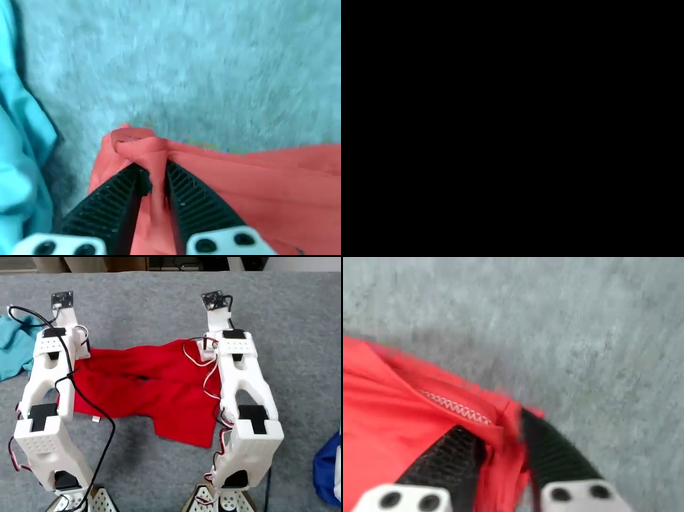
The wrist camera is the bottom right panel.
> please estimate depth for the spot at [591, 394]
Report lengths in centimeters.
Estimated at 15.8 cm.
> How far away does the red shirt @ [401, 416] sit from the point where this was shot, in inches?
Close to 5.4 in.
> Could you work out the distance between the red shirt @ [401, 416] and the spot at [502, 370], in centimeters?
Looks like 6.5 cm.
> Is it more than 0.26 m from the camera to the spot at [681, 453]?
No
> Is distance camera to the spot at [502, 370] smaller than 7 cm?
No
